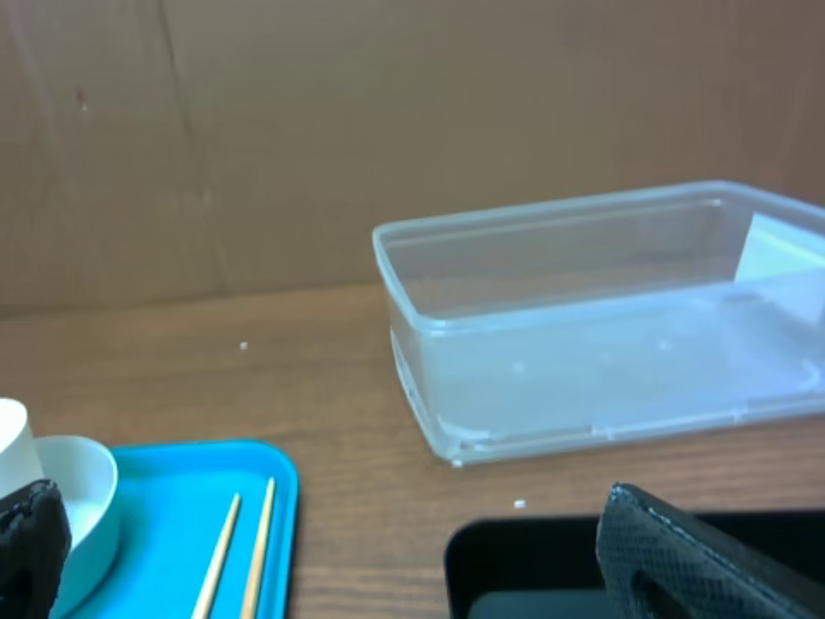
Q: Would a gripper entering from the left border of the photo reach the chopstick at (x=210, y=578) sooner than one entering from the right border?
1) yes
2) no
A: 1)
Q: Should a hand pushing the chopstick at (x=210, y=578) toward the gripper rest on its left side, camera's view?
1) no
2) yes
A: 2)
